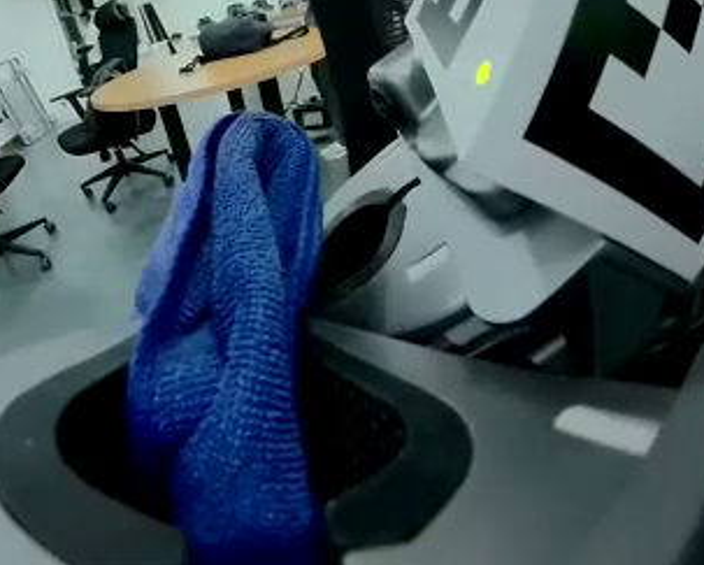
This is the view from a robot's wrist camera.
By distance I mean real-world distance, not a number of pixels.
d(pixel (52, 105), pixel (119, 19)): 3.25m
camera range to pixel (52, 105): 3.02m
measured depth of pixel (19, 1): 2.07m
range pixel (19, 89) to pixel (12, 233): 3.12m
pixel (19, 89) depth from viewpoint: 2.46m
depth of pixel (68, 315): 1.12m
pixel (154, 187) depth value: 1.79m
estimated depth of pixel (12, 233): 1.30m
